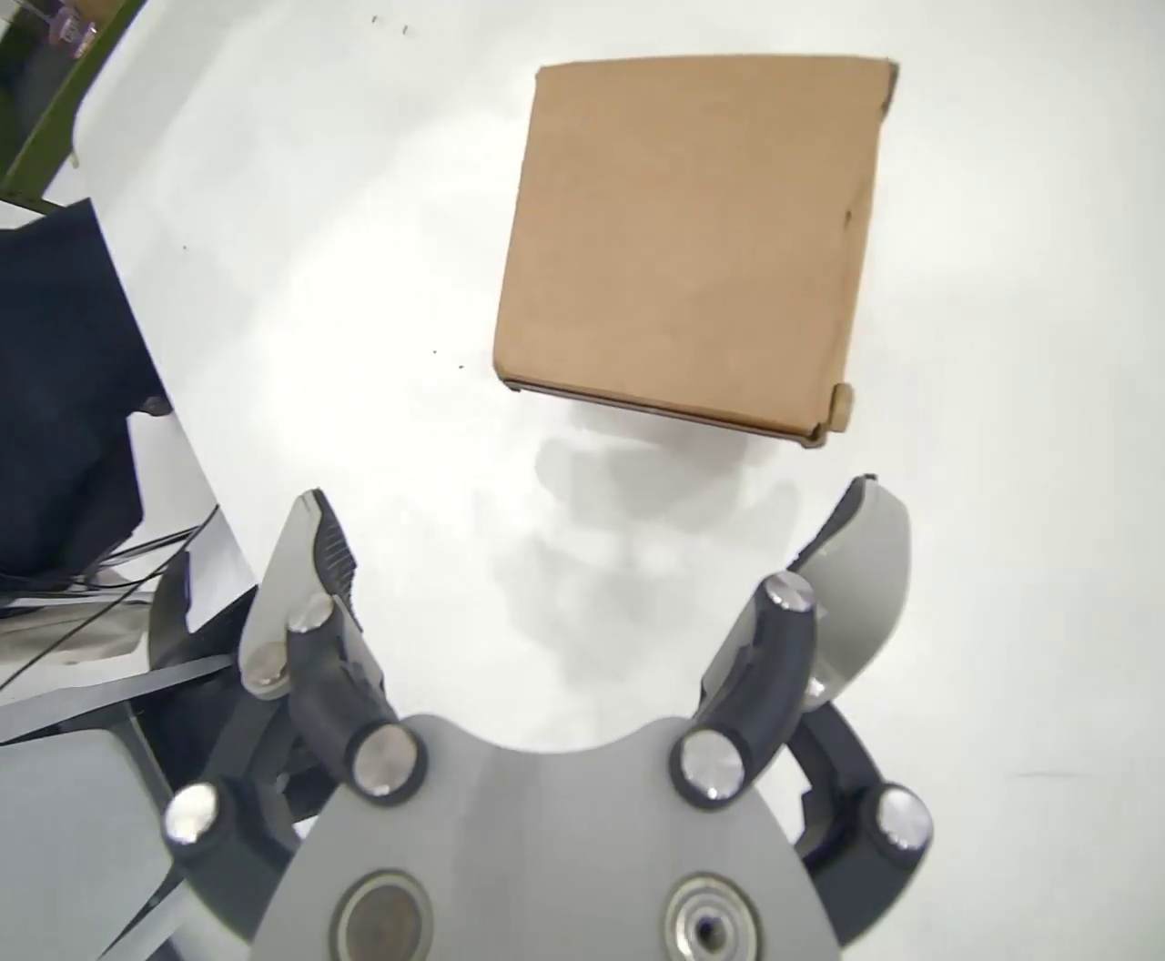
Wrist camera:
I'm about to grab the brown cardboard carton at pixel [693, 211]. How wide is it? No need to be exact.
I'd say 8 cm.

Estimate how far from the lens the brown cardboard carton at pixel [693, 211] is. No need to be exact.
Its depth is about 9 cm.

